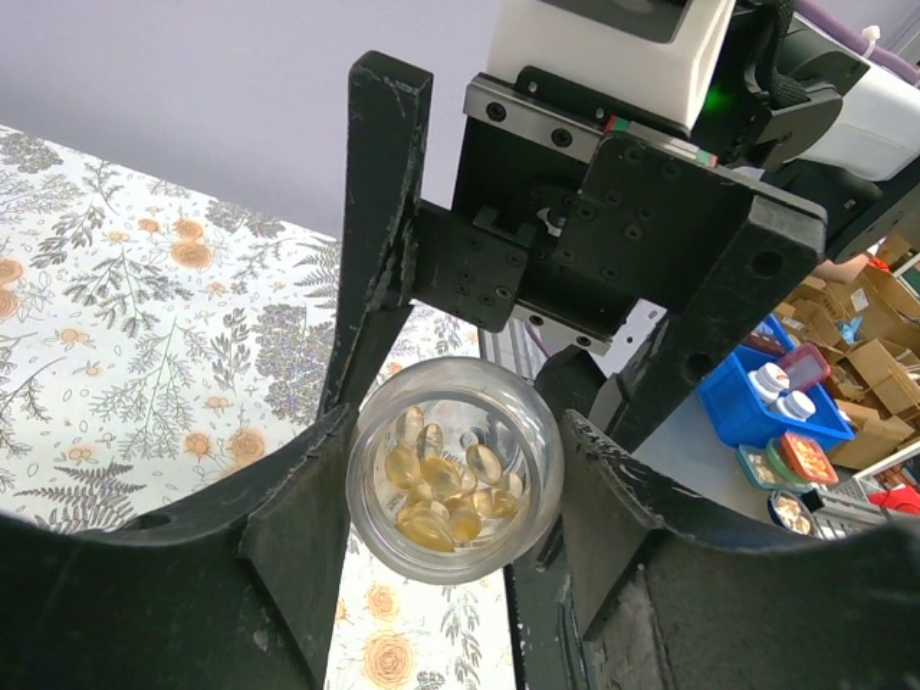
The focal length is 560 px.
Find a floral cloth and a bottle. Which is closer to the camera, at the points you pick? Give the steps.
Floral cloth: at (167, 312), depth ≈ 53.2 cm
Bottle: at (768, 381), depth ≈ 77.6 cm
Depths: 53.2 < 77.6
Answer: floral cloth
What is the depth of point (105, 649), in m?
0.05
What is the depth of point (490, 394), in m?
0.13
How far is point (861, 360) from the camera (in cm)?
311.8
